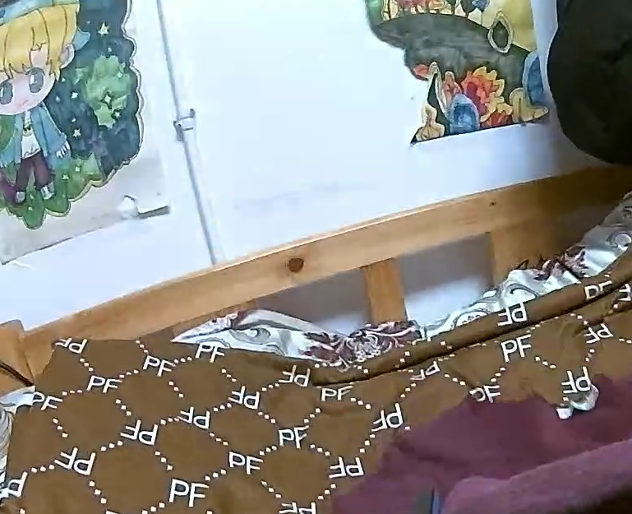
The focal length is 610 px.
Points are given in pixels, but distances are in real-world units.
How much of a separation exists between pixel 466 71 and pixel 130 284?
1.884ft

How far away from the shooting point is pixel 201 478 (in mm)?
511

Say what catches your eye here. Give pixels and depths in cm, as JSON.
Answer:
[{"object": "brown quilt", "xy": [182, 442], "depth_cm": 54.5}]

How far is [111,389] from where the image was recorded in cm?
57.4

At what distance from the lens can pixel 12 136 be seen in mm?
776

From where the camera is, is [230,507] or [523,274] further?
[523,274]

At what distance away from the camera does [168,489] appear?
48.9 cm

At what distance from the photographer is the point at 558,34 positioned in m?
0.66

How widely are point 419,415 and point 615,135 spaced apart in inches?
15.14

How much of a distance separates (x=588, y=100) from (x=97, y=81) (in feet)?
2.08

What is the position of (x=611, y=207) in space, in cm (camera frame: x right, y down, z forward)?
(44.9, -8.8, 86.4)

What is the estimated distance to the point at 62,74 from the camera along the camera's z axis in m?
0.78

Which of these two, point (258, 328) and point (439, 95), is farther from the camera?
point (439, 95)

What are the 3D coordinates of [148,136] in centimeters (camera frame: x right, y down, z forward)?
(-23.4, -16.8, 81.3)

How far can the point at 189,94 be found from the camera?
819 mm

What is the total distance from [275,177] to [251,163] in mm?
39

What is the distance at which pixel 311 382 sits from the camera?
67.9cm

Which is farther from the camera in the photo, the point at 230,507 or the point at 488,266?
the point at 488,266
